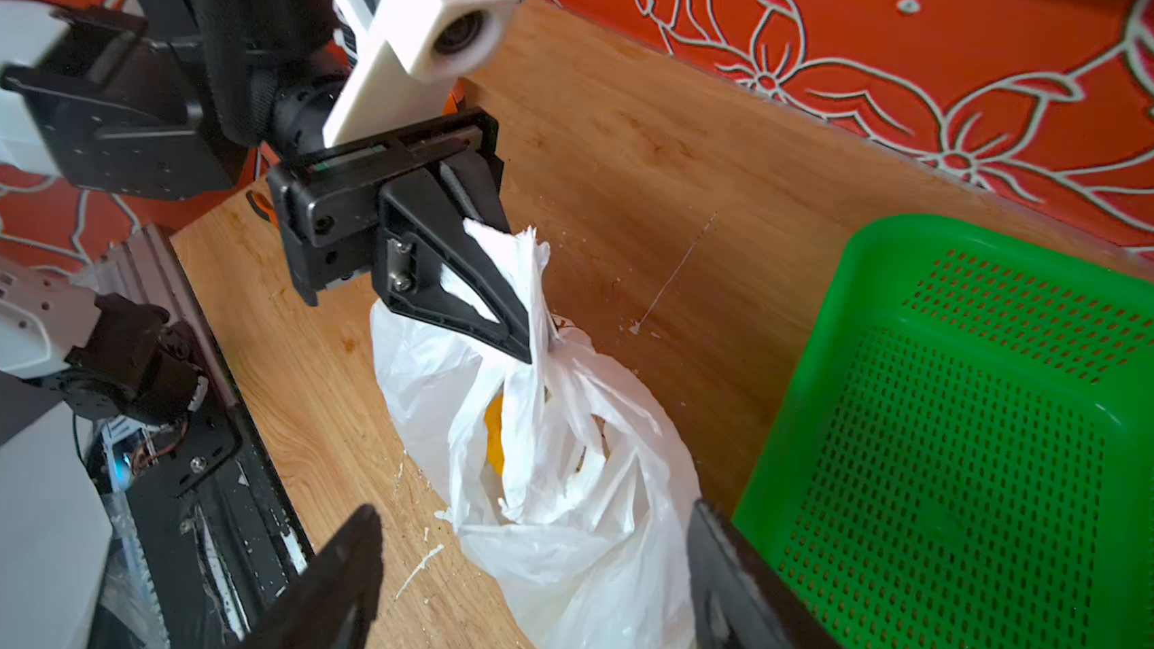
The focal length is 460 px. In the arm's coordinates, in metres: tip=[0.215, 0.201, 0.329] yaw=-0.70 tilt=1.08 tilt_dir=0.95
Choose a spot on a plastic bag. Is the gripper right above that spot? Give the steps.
Plastic bag: at (571, 526)
Going straight down, the gripper lands at: (577, 566)
Offset right in the image: about 0.000 m
Offset up in the image: about 0.011 m
Image right, in the arm's axes = (cos(yaw), sin(yaw)) = (cos(-0.70), sin(-0.70)) = (0.765, -0.644)
Image up, in the arm's axes = (-sin(yaw), cos(yaw)) = (0.644, 0.765)
Move = offset right * image right + offset up * image up = 0.000 * (0.765, -0.644) + 0.011 * (0.644, 0.765) = (0.007, 0.008) m
New position = tip + move = (0.215, 0.201) + (0.007, 0.008) = (0.222, 0.209) m
Length of the move = sqrt(0.007^2 + 0.008^2) = 0.011 m
Lined up (within 0.02 m)? 0.011 < 0.02, so yes
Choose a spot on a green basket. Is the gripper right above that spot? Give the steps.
Green basket: at (969, 506)
Going straight down, the gripper lands at: (577, 566)
Offset right in the image: about 0.279 m
Offset up in the image: about 0.048 m
Image right, in the arm's axes = (cos(yaw), sin(yaw)) = (cos(-0.70), sin(-0.70)) = (0.765, -0.644)
Image up, in the arm's axes = (-sin(yaw), cos(yaw)) = (0.644, 0.765)
Move = offset right * image right + offset up * image up = 0.279 * (0.765, -0.644) + 0.048 * (0.644, 0.765) = (0.244, -0.143) m
New position = tip + move = (0.215, 0.201) + (0.244, -0.143) = (0.459, 0.058) m
Length of the move = sqrt(0.244^2 + (-0.143)^2) = 0.283 m
Lined up (within 0.02 m)? 0.283 >= 0.02, so no
